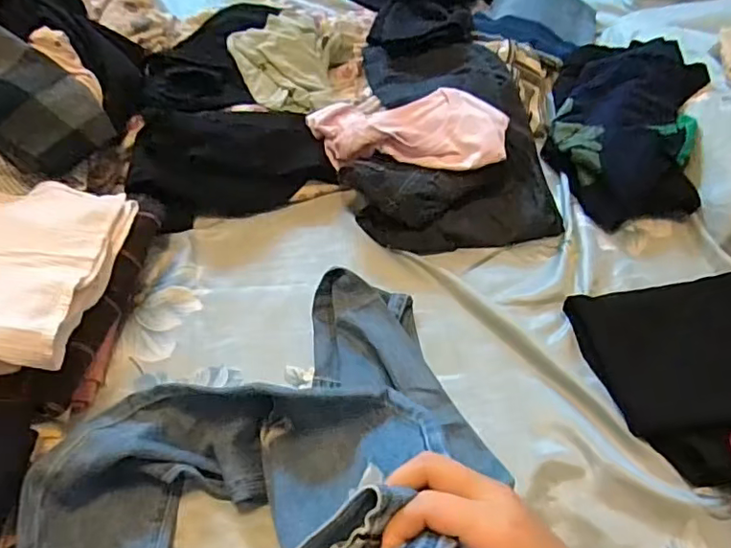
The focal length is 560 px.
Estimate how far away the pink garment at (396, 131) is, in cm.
89.4
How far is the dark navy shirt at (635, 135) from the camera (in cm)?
95.7
